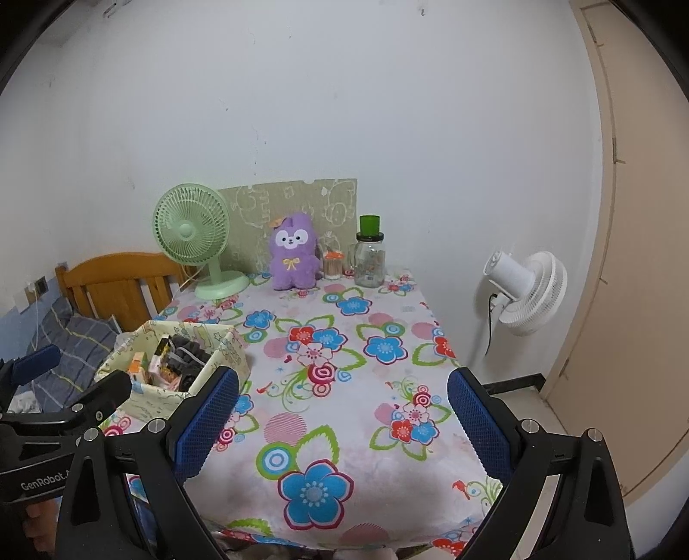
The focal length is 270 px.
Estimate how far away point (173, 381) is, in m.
0.339
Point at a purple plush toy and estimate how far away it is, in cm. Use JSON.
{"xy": [294, 253], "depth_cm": 69.4}
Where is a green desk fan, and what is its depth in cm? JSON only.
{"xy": [193, 241], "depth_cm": 56.2}
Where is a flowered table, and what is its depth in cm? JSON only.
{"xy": [344, 344], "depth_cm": 49.0}
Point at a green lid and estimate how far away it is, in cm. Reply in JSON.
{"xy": [370, 226], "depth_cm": 64.7}
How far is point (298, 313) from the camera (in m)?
0.597
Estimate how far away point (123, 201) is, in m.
0.690
